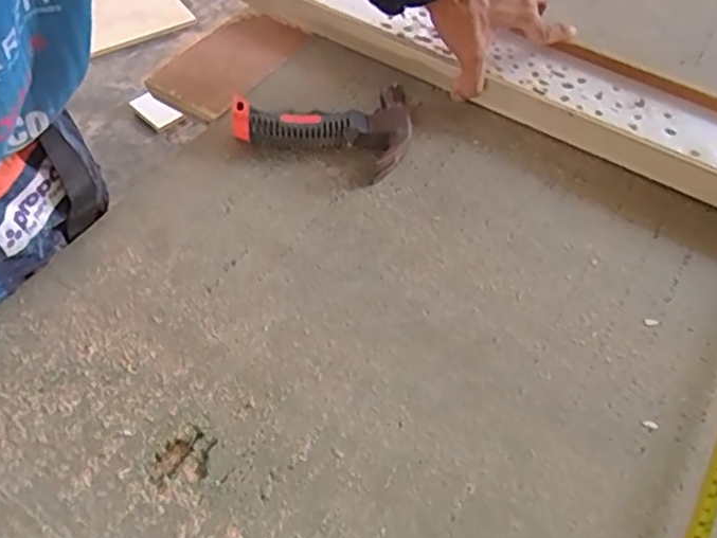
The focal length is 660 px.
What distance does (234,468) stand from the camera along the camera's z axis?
16.35 inches

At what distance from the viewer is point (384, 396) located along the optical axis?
449 millimetres

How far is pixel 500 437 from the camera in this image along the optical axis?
438mm

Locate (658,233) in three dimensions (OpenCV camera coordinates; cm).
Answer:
(24.6, -2.9, 55.6)

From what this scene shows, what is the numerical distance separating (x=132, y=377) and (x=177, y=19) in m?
1.751

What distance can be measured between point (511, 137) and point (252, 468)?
0.375m

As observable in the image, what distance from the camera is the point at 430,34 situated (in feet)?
2.141

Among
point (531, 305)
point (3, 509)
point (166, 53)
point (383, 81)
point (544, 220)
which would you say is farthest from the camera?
point (166, 53)

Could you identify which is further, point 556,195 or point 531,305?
point 556,195

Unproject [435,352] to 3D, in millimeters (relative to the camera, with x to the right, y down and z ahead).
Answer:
(54, 58, 470)

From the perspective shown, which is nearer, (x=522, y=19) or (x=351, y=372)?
(x=351, y=372)

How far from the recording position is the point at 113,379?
443 mm

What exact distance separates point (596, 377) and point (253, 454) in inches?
9.52

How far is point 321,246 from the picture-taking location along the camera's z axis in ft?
1.712

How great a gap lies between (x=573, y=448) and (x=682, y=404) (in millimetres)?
85

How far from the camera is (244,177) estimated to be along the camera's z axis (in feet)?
1.849

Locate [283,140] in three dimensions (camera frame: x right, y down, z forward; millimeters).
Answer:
(-67, -114, 583)

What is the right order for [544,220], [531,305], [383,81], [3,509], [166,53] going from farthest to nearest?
[166,53] > [383,81] > [544,220] > [531,305] > [3,509]

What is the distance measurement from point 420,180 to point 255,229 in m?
0.150

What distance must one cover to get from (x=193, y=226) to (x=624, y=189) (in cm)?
36.8

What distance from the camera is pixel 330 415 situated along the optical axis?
0.440 m

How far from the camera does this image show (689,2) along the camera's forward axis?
70.9cm
